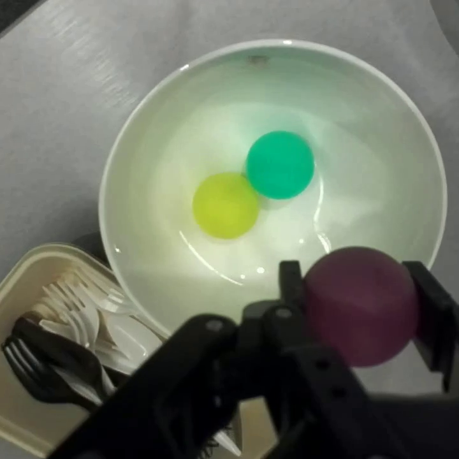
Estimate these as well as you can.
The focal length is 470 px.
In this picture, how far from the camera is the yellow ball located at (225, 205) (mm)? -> about 271 mm
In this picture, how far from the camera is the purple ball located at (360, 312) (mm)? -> about 140 mm
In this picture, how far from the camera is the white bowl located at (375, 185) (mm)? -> about 279 mm
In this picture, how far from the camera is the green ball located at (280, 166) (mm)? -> about 262 mm
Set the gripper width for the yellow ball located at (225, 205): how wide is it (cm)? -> about 4.0 cm
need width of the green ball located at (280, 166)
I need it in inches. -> about 1.5 in
